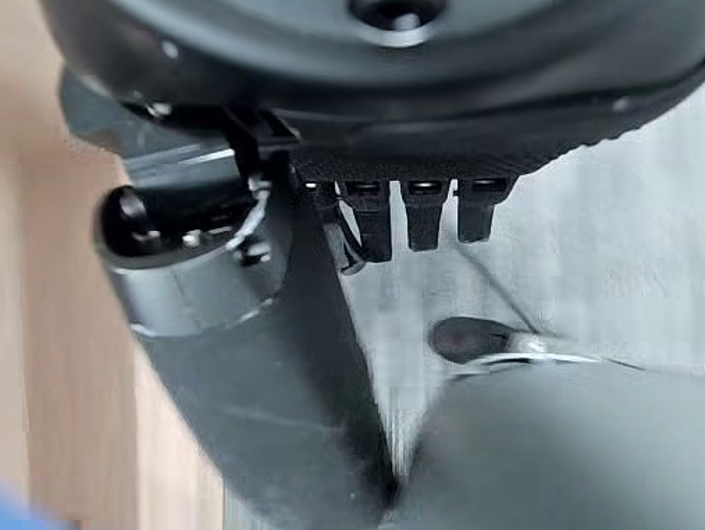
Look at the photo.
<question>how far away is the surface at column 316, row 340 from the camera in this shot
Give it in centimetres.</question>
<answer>7 cm</answer>
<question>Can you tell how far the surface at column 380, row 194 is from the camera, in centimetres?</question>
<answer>10 cm</answer>
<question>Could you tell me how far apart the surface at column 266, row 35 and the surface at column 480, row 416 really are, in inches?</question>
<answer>3 in</answer>
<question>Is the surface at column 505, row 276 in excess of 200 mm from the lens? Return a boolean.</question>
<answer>true</answer>
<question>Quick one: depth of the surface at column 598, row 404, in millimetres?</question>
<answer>81 mm</answer>
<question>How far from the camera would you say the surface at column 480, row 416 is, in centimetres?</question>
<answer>9 cm</answer>
